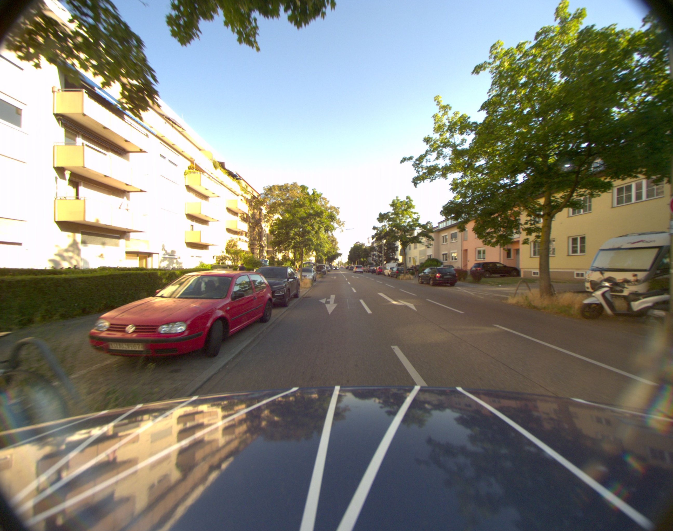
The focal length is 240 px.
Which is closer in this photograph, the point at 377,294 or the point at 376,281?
the point at 377,294

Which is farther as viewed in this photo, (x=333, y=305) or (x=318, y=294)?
(x=318, y=294)

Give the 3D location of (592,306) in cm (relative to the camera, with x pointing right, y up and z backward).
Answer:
(701, -105, -649)

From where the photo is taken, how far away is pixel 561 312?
7642 mm

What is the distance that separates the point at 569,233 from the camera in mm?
18869

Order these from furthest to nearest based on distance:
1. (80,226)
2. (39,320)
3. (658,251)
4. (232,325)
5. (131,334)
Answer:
(80,226), (658,251), (39,320), (232,325), (131,334)

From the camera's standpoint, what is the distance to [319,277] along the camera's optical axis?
100ft

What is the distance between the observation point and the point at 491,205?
1166cm

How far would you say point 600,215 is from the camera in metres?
16.6

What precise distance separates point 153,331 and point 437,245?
147 feet

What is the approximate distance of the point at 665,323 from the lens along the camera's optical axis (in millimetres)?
5361

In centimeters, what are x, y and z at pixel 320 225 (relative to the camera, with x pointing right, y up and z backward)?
(-138, 330, -1826)

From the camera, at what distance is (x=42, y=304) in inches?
217

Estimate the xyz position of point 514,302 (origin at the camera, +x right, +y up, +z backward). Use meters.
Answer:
(7.13, -1.41, -9.53)

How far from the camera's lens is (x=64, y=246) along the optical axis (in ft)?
40.6

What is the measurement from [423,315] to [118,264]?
62.4ft

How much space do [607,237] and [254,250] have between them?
4190 cm

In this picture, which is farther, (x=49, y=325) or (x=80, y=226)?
(x=80, y=226)

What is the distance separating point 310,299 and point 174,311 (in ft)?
27.1

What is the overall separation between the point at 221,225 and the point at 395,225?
2097 centimetres

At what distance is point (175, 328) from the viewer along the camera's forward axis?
3.52 metres

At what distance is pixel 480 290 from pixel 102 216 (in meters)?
22.7

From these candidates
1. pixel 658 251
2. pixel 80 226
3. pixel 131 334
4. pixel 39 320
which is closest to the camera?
pixel 131 334
